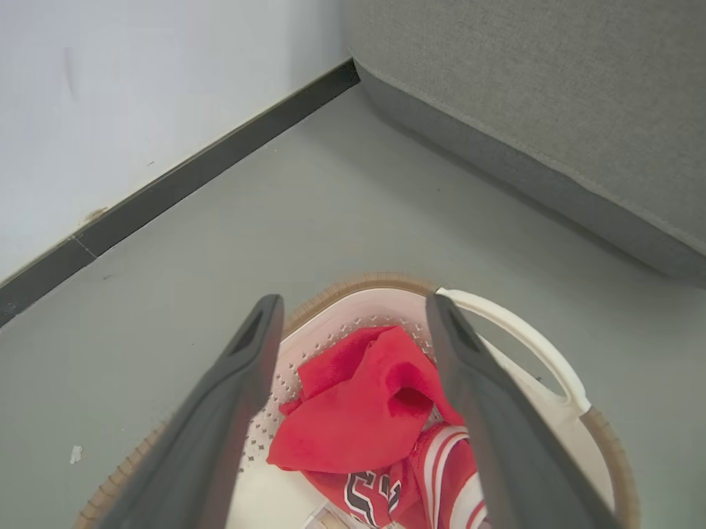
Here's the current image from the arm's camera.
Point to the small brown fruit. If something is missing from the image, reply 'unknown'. unknown
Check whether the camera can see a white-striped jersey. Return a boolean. True
